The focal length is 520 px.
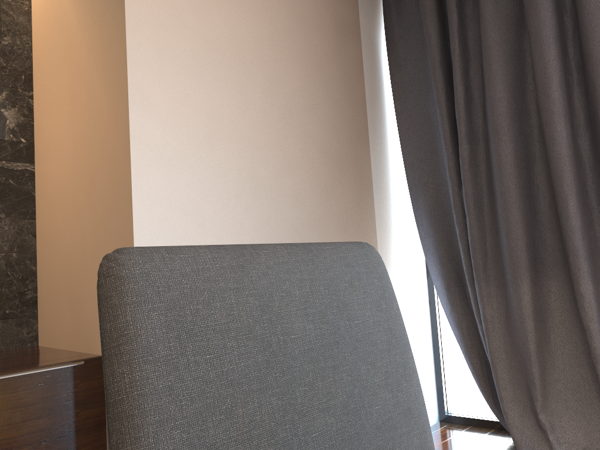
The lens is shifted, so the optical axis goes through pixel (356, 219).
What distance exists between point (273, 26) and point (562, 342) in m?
1.90

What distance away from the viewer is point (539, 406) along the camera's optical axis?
222 cm

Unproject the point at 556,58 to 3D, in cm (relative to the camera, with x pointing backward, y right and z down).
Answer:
(-234, 91, -73)

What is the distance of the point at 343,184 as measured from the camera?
2.53 metres

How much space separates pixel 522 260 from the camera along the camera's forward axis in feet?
7.76

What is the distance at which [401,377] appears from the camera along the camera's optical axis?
24.6 inches

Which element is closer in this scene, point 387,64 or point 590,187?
point 590,187

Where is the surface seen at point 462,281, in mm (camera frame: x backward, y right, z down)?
(-2790, 570, 334)

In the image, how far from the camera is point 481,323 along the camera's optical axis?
8.46 ft

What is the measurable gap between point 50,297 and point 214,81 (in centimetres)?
115

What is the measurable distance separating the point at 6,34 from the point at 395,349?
8.29ft

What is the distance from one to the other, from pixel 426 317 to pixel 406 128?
1.10m

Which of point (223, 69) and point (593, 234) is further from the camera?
point (593, 234)

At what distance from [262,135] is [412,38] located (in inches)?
50.9

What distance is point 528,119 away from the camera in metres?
2.51

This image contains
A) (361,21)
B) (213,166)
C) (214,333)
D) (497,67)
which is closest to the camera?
(214,333)

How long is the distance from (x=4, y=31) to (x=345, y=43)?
1.57 metres

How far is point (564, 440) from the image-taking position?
2.15 metres

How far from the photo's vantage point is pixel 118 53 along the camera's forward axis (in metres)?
1.75

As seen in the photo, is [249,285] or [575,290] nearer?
[249,285]

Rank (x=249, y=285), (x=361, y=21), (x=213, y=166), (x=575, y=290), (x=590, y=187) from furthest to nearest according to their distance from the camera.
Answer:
1. (x=361, y=21)
2. (x=590, y=187)
3. (x=575, y=290)
4. (x=213, y=166)
5. (x=249, y=285)

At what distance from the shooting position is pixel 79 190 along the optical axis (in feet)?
6.44

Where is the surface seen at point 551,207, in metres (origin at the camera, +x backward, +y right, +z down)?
(-2.42, 0.91, -0.06)
